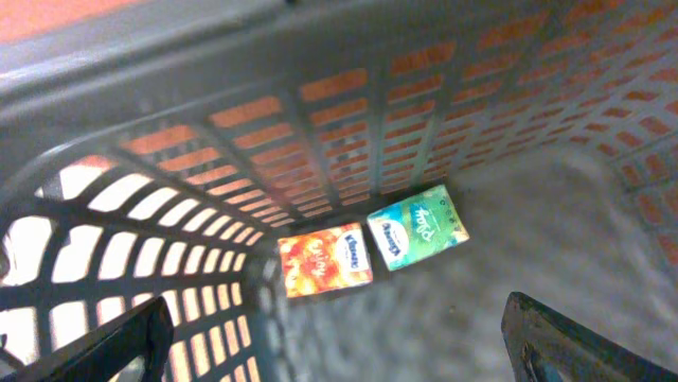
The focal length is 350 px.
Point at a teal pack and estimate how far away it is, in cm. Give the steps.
Location: (417, 228)
Edge pixels: (377, 245), (455, 211)
Apparent size = √((455 - 377)² + (245 - 211)²) = 85 px
Real size ≈ 7.3 cm
Distance = focal length × real size / apparent size = 350 × 7.3 / 85 = 30.1 cm
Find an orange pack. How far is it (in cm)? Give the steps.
Location: (325, 261)
Edge pixels: (282, 270), (365, 252)
Apparent size = √((365 - 282)² + (270 - 252)²) = 85 px
Real size ≈ 7.4 cm
Distance = focal length × real size / apparent size = 350 × 7.4 / 85 = 30.5 cm
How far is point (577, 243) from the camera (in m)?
0.312
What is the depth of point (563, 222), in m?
0.316
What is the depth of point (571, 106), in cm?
23.8
